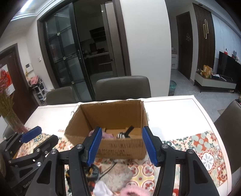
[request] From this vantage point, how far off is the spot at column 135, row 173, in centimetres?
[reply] 24.3 centimetres
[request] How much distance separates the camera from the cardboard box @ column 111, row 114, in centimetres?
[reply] 34.7 centimetres
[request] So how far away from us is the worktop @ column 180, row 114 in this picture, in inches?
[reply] 15.9 inches
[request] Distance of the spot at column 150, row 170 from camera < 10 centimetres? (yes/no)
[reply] no
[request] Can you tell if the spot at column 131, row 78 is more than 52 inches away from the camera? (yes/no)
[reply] no
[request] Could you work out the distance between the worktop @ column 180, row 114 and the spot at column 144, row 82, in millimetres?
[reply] 296 millimetres
